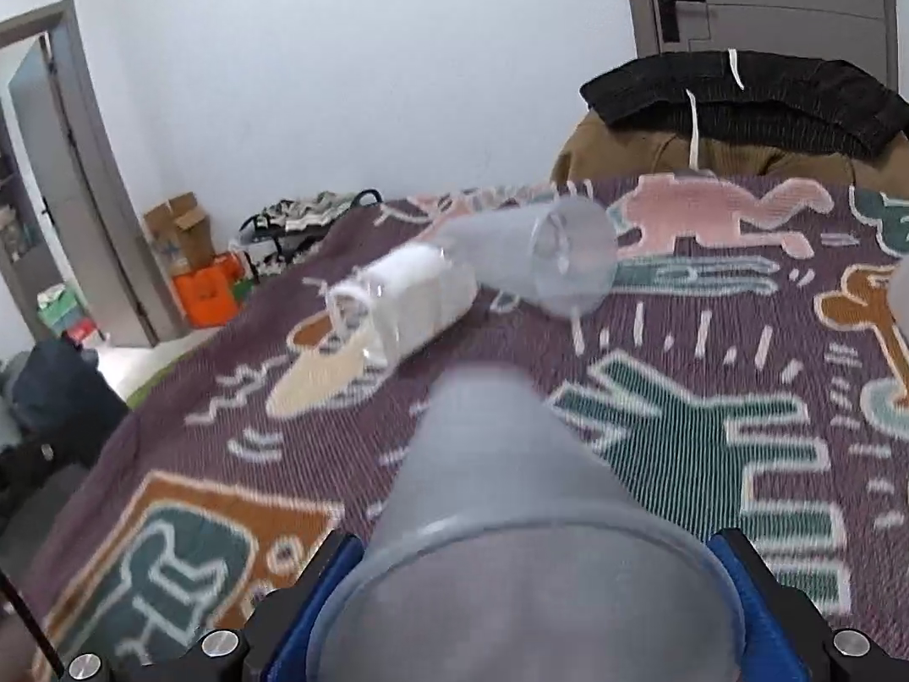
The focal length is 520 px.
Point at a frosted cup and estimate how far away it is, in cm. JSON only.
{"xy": [550, 253], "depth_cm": 33.7}
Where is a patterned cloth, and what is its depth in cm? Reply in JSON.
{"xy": [747, 291], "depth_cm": 36.9}
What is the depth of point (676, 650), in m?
0.086
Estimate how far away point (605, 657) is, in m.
0.087
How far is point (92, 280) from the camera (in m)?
2.212
